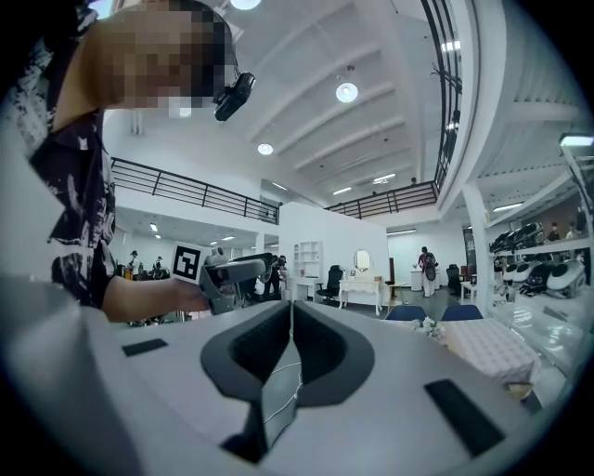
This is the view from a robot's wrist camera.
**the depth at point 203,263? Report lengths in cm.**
Looks like 22.1 cm.

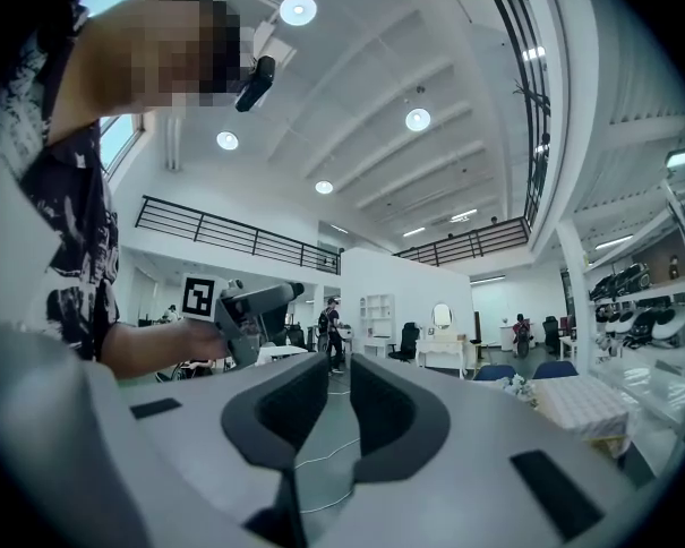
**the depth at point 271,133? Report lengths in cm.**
Looks like 398.1 cm.

